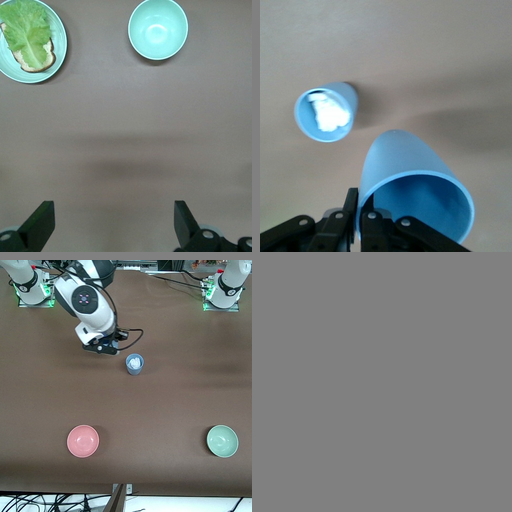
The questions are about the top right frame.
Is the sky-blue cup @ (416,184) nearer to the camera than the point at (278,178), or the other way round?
sky-blue cup @ (416,184)
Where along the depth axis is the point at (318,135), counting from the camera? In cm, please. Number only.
29.9
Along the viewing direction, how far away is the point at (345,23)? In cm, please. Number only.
32.0
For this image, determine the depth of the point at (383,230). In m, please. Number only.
0.101
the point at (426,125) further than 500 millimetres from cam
No.
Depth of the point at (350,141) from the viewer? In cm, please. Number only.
40.3
